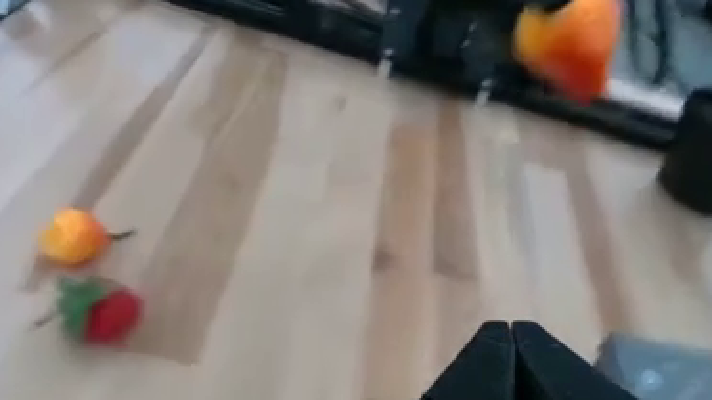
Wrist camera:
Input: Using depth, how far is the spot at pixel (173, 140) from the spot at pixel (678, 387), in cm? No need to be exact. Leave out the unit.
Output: 39
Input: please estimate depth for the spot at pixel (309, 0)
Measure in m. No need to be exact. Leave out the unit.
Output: 0.65
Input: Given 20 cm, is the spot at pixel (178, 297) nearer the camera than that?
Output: No.
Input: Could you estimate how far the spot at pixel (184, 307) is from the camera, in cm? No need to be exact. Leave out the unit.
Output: 37
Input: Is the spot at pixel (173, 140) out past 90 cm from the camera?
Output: No.
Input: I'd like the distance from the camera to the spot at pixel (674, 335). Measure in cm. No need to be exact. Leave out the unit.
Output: 45
